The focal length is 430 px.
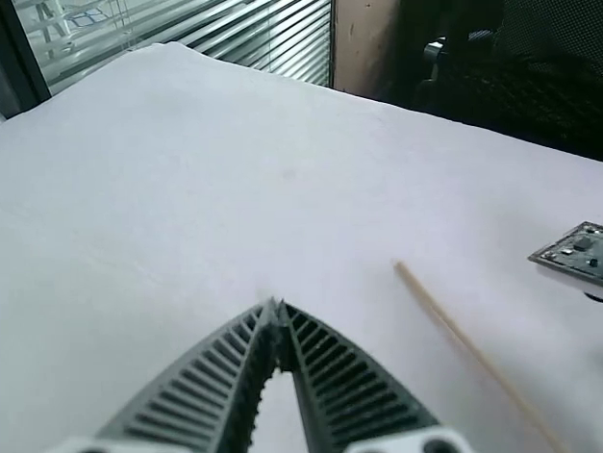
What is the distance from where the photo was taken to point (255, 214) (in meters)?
0.341

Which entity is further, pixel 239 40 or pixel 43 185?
pixel 239 40

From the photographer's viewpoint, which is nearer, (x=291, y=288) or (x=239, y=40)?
(x=291, y=288)

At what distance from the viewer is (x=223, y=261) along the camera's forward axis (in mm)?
310

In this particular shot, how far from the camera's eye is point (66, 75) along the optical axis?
1.760 feet

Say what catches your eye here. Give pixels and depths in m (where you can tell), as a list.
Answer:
- loose chopstick [473,356]: 0.257 m
- small circuit board [576,250]

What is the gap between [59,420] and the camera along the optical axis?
23.6 centimetres

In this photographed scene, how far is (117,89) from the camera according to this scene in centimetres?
48.6

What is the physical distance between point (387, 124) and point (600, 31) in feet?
1.326

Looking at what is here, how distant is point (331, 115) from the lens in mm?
435

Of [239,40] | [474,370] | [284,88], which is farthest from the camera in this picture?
[239,40]

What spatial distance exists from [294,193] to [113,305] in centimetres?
15.7

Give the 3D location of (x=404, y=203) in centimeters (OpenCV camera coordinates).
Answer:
(8.2, -1.8, 34.4)

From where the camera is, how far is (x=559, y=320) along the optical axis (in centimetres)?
26.9

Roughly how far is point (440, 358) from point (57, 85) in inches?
20.90

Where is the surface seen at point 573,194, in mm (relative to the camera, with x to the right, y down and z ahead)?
(216, -25, 346)

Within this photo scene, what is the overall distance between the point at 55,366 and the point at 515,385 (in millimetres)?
265

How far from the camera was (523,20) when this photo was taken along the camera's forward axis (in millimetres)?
643
